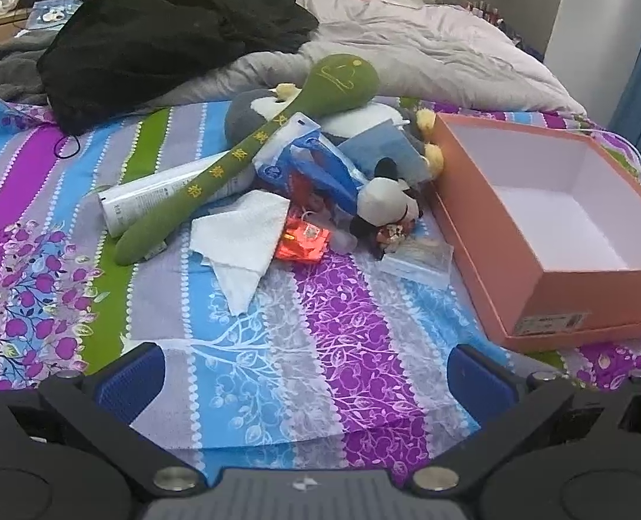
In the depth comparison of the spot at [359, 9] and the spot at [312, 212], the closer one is the spot at [312, 212].
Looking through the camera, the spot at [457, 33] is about 1.245 m away.
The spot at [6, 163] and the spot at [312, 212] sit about 0.508 m from each other.
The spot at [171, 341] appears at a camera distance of 0.391 m.
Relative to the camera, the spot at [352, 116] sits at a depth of 0.595 m.
